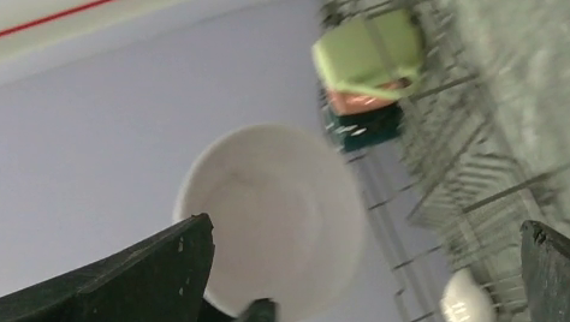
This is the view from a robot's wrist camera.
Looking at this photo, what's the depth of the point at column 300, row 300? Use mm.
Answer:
It's roughly 291 mm from the lens.
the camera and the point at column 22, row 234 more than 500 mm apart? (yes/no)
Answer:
yes
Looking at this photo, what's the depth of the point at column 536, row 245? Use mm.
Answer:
120 mm.
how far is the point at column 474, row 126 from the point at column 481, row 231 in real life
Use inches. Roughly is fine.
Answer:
Around 6 in.
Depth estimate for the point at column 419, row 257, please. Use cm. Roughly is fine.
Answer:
About 84 cm.
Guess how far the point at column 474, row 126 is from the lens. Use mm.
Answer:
Looks like 514 mm.
